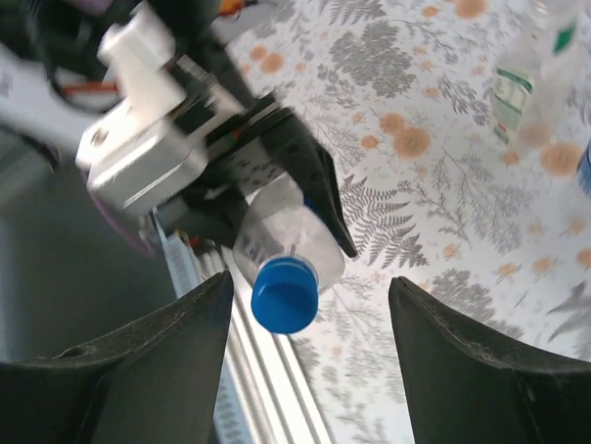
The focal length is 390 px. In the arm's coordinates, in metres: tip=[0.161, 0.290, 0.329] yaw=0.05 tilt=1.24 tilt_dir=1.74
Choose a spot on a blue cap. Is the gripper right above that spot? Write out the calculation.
Blue cap: at (285, 295)
Where the gripper would land: (410, 342)
Offset right in the image ≈ -0.017 m
Offset up in the image ≈ -0.001 m
Image right, in the arm's axes = (cos(yaw), sin(yaw)) = (cos(0.05), sin(0.05)) = (0.999, 0.050)
Image up, in the arm's axes = (-sin(yaw), cos(yaw)) = (-0.050, 0.999)
Move = offset right × image right + offset up × image up = -0.017 × (0.999, 0.050) + (-0.001) × (-0.050, 0.999) = (-0.017, -0.002) m
Goal = tip + move = (0.161, 0.290) + (-0.017, -0.002) = (0.144, 0.288) m
Distance to move = √((-0.017)² + (-0.002)²) = 0.017 m
Lined up (within 0.02 m)? 0.017 < 0.02, so yes
